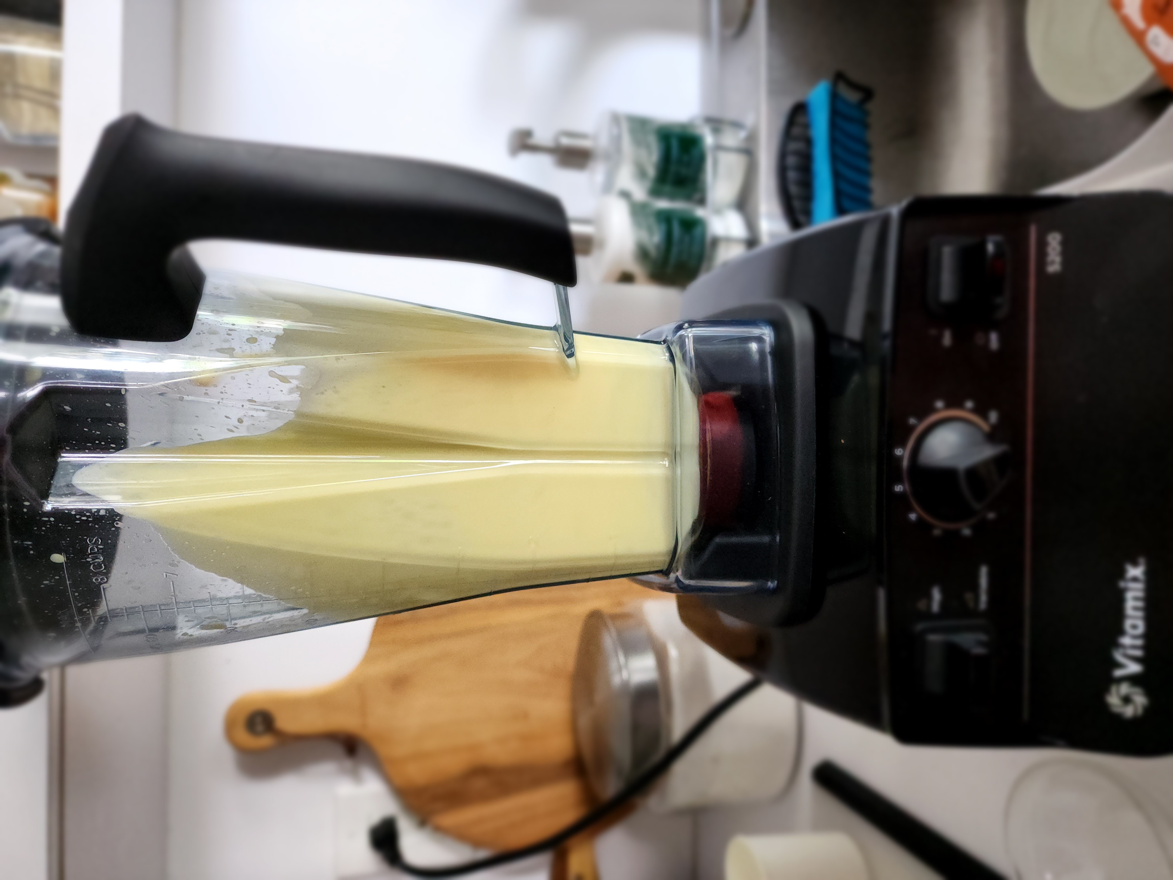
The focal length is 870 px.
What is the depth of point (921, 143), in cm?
62.7
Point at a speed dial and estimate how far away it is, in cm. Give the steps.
Position in the image: (954, 468)
Edges: (946, 527), (962, 410)
Size in the image = √((962 - 946)² + (527 - 410)²) = 118 px
Physical size ≈ 4.9 cm
Depth = focal length · physical size / size in the image = 870 · 4.9 / 118 = 36.1 cm
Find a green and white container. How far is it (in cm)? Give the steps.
Position in the image: (655, 157)
Edges: (509, 143), (749, 167)
Size in the image = √((749 - 509)² + (167 - 143)²) = 241 px
Physical size ≈ 18.1 cm
Depth = focal length · physical size / size in the image = 870 · 18.1 / 241 = 65.3 cm
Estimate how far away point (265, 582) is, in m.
0.276
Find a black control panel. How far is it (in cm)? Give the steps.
Position in the image: (957, 478)
Edges: (953, 741), (962, 215)
Size in the image = √((962 - 953)² + (741 - 215)²) = 526 px
Physical size ≈ 22.2 cm
Depth = focal length · physical size / size in the image = 870 · 22.2 / 526 = 36.7 cm
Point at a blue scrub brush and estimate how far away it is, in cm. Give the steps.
Position in the image: (826, 154)
Edges: (812, 224), (841, 73)
Size in the image = √((841 - 812)² + (224 - 73)²) = 154 px
Physical size ≈ 10.4 cm
Depth = focal length · physical size / size in the image = 870 · 10.4 / 154 = 58.8 cm
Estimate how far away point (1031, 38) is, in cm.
55.0
